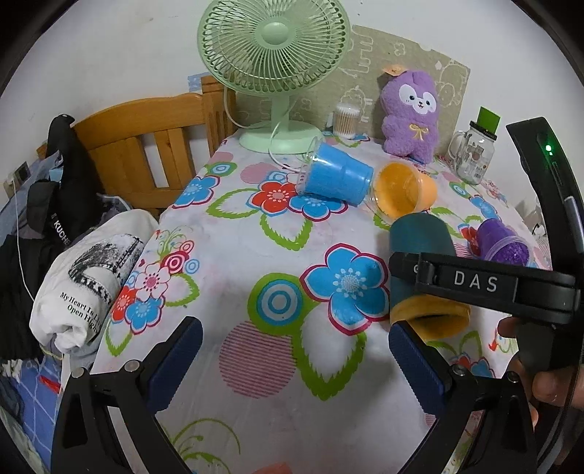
### How far from the camera would you say pixel (279,442) is?
The camera is separated from pixel (279,442) by 110 mm.

### What's the depth of pixel (234,193) in this frame?
The distance from the camera to pixel (234,193) is 281 mm.

### Which is more close to camera, the green fan located at (274,65) or the purple plush toy located at (410,113)?
Out of the green fan located at (274,65) and the purple plush toy located at (410,113), closest to the camera is the green fan.

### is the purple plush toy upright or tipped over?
upright

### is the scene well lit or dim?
well lit

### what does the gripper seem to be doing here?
grasping or placing a dark teal and tan object at the table

### distance from camera to the flowered tablecloth located at (255,263)?
The flowered tablecloth located at (255,263) is at a depth of 208 mm.

